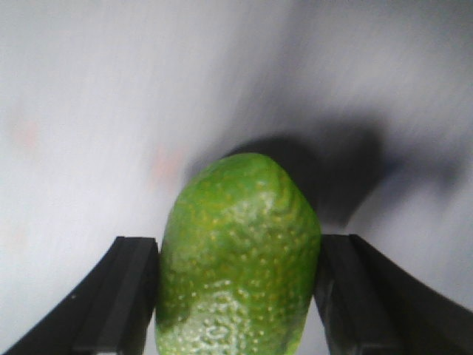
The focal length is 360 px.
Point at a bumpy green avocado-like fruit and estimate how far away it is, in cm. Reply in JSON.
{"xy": [240, 248], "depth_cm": 9.9}
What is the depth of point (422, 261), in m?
0.135
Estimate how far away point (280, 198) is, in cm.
10.3
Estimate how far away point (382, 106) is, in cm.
11.5
